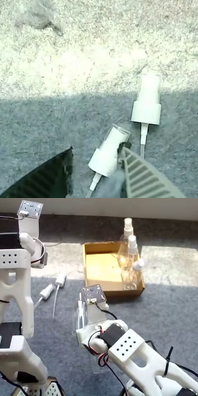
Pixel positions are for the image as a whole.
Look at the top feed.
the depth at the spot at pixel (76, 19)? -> 9.7 in
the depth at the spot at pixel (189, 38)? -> 9.5 in
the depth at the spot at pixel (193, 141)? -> 9.4 in
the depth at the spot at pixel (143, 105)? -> 8.9 in
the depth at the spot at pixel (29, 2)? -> 9.8 in
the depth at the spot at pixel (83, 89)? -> 9.7 in
